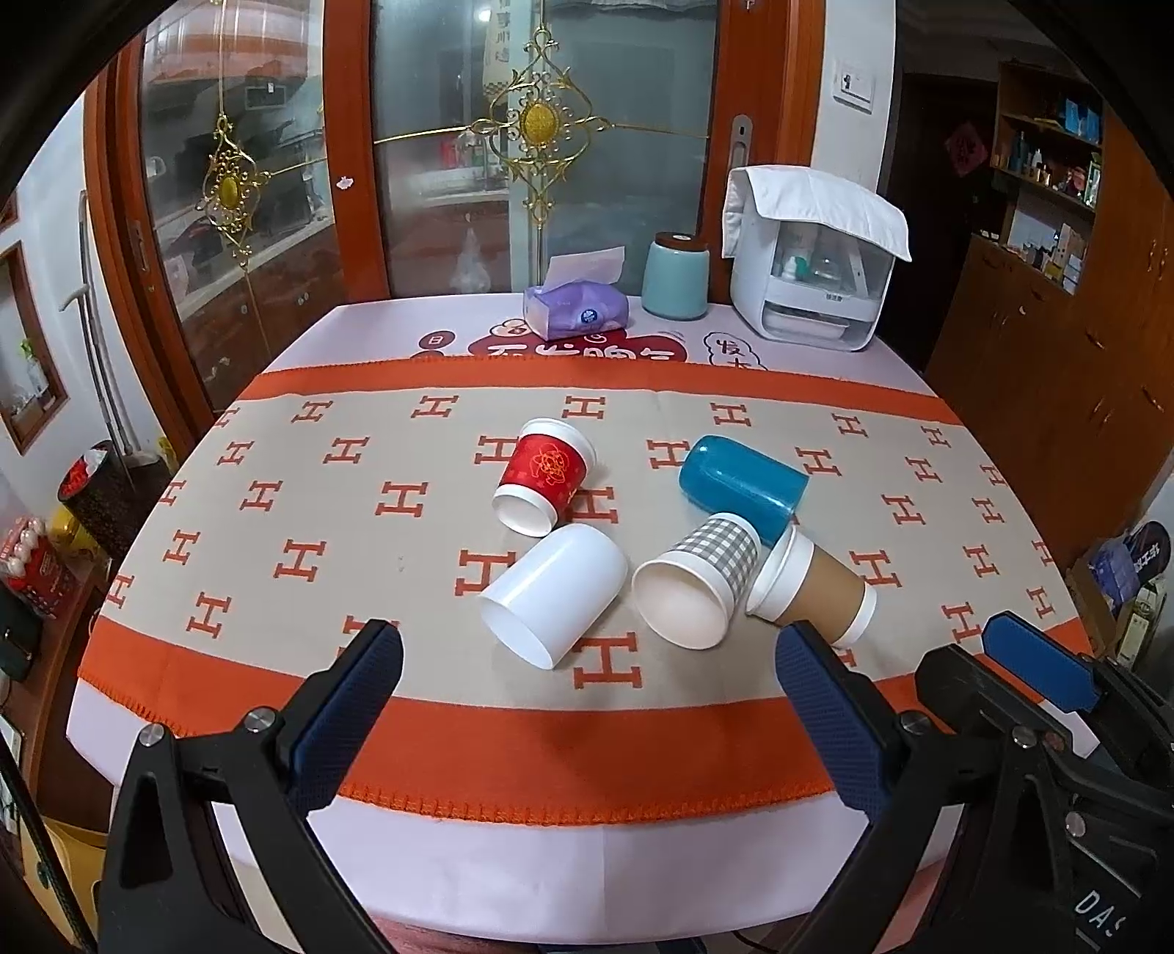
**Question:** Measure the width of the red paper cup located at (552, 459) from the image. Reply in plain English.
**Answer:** The real width of the red paper cup located at (552, 459) is roughly 5.6 cm.

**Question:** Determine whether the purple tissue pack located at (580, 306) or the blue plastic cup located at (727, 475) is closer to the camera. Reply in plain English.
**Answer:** Between the purple tissue pack located at (580, 306) and the blue plastic cup located at (727, 475), the one more in the foreground is the blue plastic cup.

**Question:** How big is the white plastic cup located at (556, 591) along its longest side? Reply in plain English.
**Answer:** A ruler laid along the white plastic cup located at (556, 591) would read about 10.0 cm.

